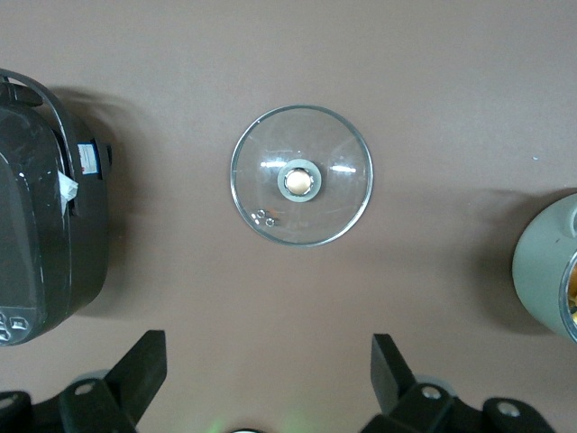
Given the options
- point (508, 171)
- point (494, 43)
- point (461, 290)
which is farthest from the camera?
point (461, 290)

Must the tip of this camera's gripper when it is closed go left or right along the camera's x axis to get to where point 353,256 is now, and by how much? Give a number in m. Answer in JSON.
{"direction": "right", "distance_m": 0.121}

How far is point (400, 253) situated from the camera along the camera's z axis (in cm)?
61.2

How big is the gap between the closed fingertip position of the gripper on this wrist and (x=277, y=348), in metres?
0.53

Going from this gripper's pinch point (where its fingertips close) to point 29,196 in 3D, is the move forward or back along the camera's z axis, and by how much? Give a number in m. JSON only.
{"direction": "forward", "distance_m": 0.279}

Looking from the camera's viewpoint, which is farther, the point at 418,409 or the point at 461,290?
the point at 461,290

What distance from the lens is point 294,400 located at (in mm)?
681

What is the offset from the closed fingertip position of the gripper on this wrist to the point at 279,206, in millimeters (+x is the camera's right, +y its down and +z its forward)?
(-11, -87, 444)

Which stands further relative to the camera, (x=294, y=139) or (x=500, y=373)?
(x=500, y=373)

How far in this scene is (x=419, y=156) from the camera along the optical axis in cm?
57.7

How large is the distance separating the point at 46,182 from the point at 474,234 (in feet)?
2.16

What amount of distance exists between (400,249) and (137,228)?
47.2 cm

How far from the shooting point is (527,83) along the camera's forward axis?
0.55 meters

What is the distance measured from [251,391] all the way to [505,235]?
0.55 metres

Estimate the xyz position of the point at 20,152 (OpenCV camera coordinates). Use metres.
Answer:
(-0.346, -0.087, 0.443)

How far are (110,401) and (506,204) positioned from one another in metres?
0.64

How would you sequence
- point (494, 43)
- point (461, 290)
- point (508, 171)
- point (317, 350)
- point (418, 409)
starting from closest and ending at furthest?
point (418, 409) < point (494, 43) < point (508, 171) < point (461, 290) < point (317, 350)

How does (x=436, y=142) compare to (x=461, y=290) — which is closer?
(x=436, y=142)

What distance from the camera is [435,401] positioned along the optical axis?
10.1 cm

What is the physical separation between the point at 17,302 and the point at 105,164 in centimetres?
23.9

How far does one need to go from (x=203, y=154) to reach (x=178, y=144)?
0.04 meters

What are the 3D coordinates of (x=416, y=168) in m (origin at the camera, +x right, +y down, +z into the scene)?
(0.208, -0.087, 0.581)

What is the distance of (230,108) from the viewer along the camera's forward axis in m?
0.58

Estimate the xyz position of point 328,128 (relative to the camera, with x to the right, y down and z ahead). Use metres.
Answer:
(0.062, -0.152, 0.578)

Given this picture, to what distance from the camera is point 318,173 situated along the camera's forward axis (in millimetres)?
562

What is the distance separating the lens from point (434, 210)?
1.946 ft

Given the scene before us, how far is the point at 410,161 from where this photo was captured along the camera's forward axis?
22.82 inches
